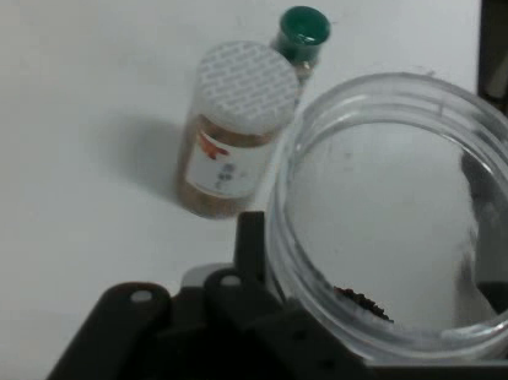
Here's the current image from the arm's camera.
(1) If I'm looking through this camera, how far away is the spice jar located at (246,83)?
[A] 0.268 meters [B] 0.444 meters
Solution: B
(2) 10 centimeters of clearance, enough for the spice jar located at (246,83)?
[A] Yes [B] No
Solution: A
